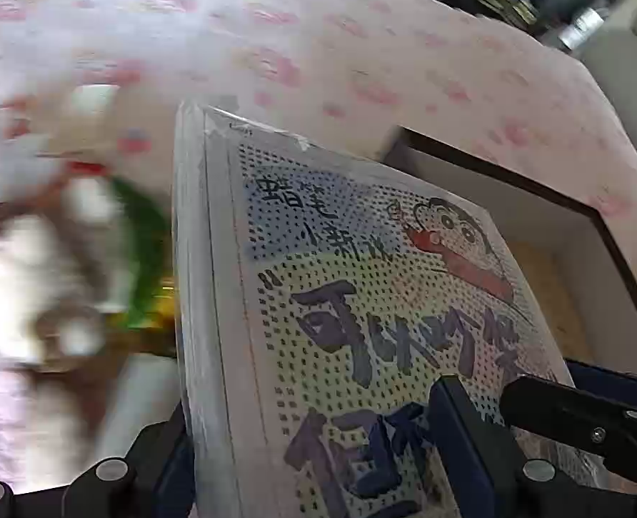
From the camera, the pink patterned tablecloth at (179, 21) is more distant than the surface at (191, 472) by 16.1 inches.
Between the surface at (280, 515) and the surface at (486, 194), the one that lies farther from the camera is the surface at (486, 194).
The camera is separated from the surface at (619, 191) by 23.3 inches.
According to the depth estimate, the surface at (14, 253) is 6.5 inches from the camera.
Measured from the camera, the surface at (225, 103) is 16.6 inches away.
